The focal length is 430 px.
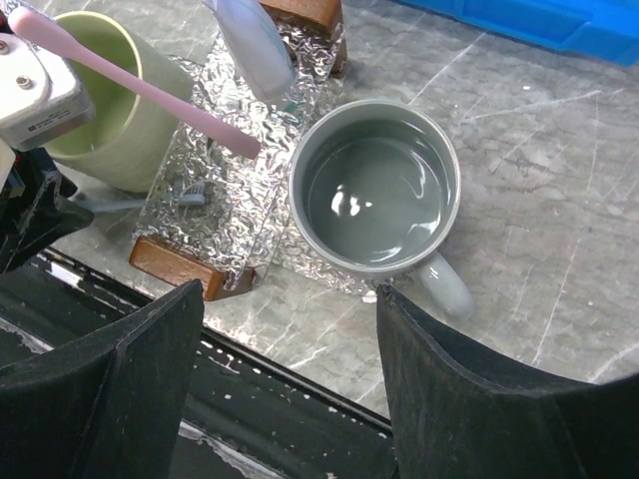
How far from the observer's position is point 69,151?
0.923 feet

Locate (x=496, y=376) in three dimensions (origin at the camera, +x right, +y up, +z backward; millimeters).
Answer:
(29, -22, -71)

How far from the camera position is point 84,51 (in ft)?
0.546

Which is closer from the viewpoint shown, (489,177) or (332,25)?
(332,25)

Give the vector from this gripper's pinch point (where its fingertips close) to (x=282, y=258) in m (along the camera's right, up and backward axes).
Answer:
(-0.017, 0.004, -0.170)

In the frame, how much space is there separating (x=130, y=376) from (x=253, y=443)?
25.7cm

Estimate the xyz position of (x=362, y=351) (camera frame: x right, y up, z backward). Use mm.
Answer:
(30, -80, -309)

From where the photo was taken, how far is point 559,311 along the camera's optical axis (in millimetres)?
294

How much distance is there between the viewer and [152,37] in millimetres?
342

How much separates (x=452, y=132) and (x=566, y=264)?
118 millimetres

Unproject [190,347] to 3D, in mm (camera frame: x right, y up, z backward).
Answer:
(-40, -34, -133)

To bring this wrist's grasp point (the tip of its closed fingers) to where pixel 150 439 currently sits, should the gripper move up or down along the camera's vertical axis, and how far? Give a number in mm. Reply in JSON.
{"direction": "down", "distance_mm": 28}

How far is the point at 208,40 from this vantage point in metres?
0.336

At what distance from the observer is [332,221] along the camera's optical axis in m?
0.310

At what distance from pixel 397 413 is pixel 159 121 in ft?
0.738

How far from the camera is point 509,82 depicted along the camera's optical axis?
30.5cm

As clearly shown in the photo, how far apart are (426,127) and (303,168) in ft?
0.226

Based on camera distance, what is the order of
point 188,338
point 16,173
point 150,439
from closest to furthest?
point 150,439
point 188,338
point 16,173

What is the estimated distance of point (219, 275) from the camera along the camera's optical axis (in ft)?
0.809

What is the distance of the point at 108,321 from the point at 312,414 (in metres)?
0.174

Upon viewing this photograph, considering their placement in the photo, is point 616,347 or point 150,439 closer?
point 150,439

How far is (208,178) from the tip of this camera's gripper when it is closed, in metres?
0.138

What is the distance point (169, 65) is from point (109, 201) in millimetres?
125

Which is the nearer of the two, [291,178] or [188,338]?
[188,338]

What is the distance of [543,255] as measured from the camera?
0.297m

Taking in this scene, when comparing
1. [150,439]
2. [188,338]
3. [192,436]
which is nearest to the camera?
[150,439]

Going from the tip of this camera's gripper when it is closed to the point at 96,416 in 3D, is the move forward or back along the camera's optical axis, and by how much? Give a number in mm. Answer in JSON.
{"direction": "back", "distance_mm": 76}
